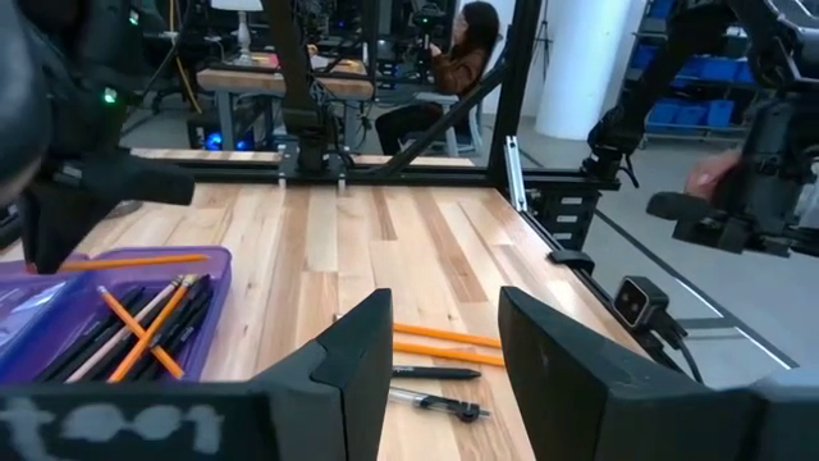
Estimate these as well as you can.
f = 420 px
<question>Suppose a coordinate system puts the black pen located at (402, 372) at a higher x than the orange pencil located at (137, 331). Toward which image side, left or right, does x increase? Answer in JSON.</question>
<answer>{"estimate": "right"}</answer>
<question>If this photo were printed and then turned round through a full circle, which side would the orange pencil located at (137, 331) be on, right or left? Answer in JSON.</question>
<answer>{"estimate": "left"}</answer>
